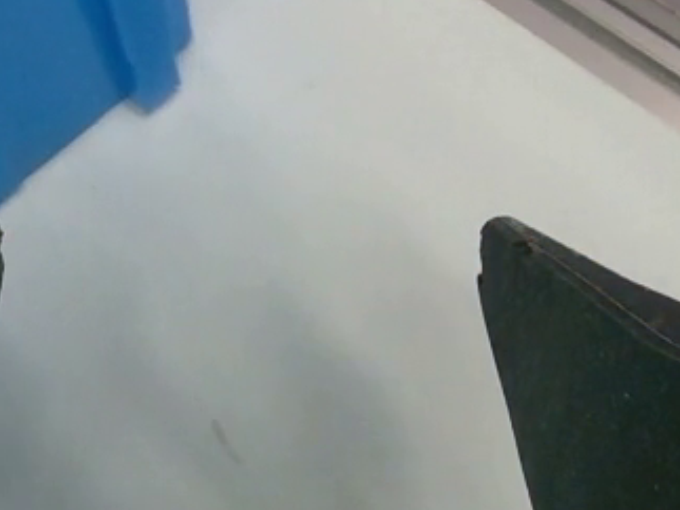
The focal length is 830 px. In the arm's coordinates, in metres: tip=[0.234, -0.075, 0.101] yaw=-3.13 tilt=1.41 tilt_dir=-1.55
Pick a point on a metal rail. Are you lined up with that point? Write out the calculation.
Metal rail: at (655, 70)
Spot straight below the gripper: (267, 370)
Gap right in the picture ≈ 0.133 m
Gap up in the picture ≈ 0.101 m
Picture right, in the arm's axes = (cos(yaw), sin(yaw)) = (cos(-3.13), sin(-3.13)) = (-1.000, -0.012)
Picture up, in the arm's axes = (-sin(yaw), cos(yaw)) = (0.012, -1.000)
Move = gap right × picture right + gap up × picture up = 0.133 × (-1.000, -0.012) + 0.101 × (0.012, -1.000) = (-0.132, -0.103) m
New position = tip + move = (0.234, -0.075) + (-0.132, -0.103) = (0.102, -0.178) m
Length of the move = √((-0.132)² + (-0.103)²) = 0.167 m
Lined up (within 0.02 m)? 0.167 ≥ 0.02, so no
